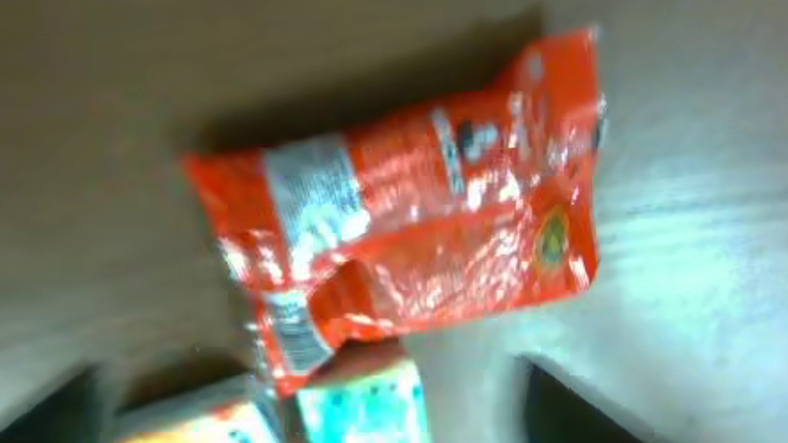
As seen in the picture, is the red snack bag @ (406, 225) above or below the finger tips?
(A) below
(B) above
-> B
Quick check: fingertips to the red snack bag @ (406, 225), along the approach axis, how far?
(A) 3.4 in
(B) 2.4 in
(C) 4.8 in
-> C
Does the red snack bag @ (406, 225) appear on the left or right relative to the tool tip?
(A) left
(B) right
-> B
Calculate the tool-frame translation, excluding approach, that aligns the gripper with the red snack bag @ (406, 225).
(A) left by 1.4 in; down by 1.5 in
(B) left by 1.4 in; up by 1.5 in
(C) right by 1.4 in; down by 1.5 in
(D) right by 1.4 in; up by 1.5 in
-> C
